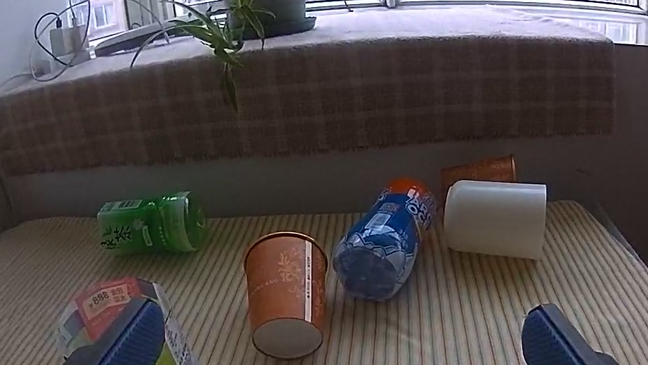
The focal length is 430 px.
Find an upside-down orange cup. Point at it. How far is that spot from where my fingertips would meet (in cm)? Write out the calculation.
Where the fingertips would meet: pixel (342, 293), depth ≈ 12.9 cm
Upside-down orange cup: pixel (286, 295), depth ≈ 30.3 cm
Forward = object depth − fingertip depth = 30.3 − 12.9 = 17.4 cm
Right of the fingertips ≈ -3.9 cm
Down from the fingertips ≈ 5.1 cm
Straight-line distance = √(forward² + right² + down²) = √(17.4² + (-3.9)² + 5.1²) = 18.5 cm
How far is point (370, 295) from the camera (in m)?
0.358
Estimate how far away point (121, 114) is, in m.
0.522
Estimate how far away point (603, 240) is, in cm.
40.2
